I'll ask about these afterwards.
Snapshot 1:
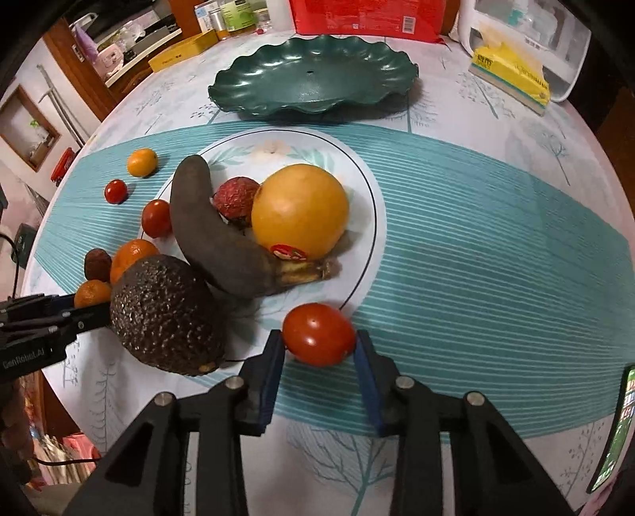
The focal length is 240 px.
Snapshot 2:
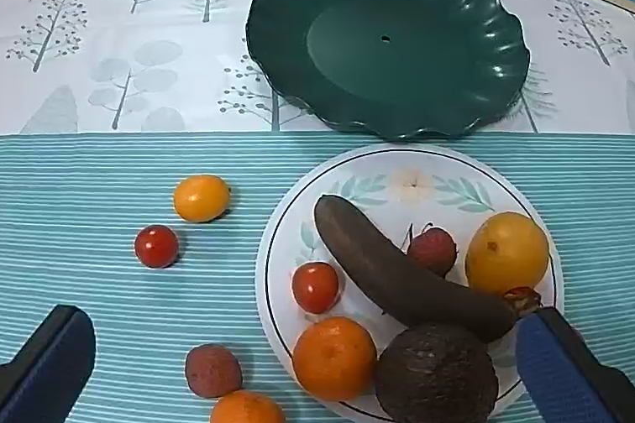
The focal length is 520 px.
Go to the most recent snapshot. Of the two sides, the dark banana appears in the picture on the right.
